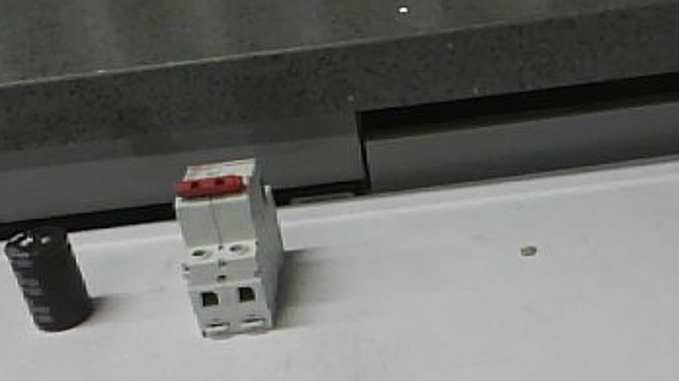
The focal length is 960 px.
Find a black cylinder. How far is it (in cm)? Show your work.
Position in the image: (45, 280)
Edges: (30, 229), (68, 328)
Apparent size = √((68 − 30)² + (328 − 229)²) = 106 px
True size ≈ 5.2 cm
Distance from the camera = focal length × true size / apparent size = 960 × 5.2 / 106 = 47.1 cm
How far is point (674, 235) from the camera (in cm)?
49.4
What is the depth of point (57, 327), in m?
0.489
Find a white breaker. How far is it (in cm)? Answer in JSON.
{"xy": [229, 253], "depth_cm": 44.7}
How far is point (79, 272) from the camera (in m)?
0.491
